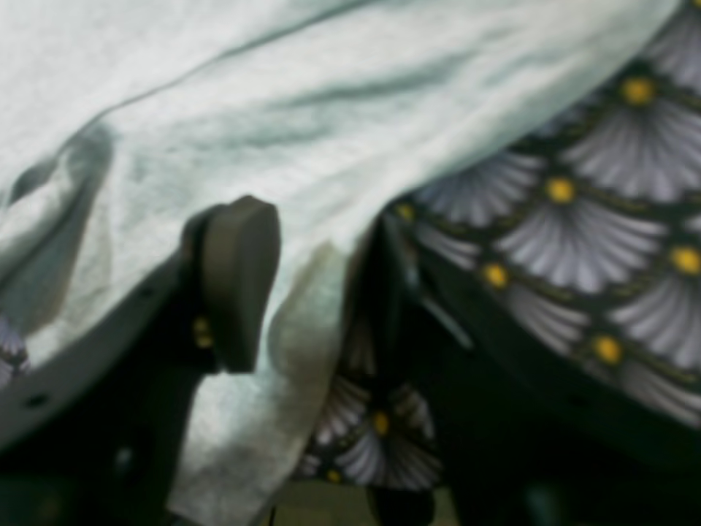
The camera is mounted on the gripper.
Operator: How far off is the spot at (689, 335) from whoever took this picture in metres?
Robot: 0.094 meters
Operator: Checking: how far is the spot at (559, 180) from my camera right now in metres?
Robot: 0.100 meters
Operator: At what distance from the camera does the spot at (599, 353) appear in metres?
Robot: 0.099 meters
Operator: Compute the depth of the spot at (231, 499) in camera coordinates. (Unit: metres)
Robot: 0.115 meters
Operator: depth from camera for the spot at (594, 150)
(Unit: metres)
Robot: 0.098 meters
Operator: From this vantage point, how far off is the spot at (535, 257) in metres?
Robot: 0.102 meters
